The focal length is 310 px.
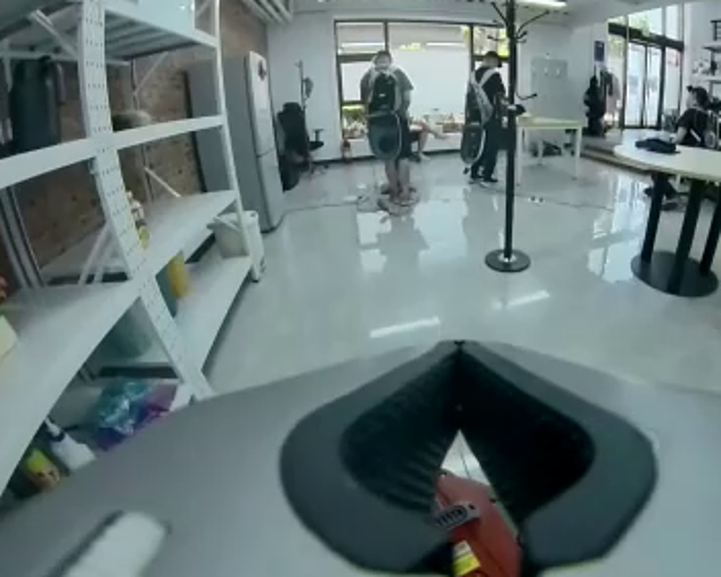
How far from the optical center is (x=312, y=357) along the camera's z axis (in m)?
1.414

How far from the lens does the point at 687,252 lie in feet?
3.286

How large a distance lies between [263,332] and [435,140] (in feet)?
15.314

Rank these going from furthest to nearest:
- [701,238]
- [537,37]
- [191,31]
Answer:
[537,37]
[701,238]
[191,31]

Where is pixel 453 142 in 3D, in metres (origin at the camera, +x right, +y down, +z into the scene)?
(1.564, -2.570, 4.902)

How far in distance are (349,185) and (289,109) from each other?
5.867 feet

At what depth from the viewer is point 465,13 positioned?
360.1 centimetres

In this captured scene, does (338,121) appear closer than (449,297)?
No

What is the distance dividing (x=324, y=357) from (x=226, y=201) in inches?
36.99

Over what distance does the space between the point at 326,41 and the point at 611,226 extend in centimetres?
478.7

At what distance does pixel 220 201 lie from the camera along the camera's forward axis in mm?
1578

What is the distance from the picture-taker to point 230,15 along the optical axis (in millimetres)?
2696

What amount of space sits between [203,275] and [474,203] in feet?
7.435

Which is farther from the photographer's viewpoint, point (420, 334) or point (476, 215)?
point (476, 215)

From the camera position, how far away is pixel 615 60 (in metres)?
3.175

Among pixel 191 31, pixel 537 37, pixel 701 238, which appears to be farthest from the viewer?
pixel 537 37

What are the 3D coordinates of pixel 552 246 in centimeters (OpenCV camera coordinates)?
(126.8, -23.4, 181.8)

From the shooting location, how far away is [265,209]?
2.599 metres

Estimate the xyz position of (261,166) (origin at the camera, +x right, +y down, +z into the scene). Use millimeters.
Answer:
(-835, -929, 2436)

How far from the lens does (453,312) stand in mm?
1489

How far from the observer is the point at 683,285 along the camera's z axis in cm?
114.2

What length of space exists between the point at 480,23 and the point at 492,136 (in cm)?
283.9

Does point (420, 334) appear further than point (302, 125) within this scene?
No
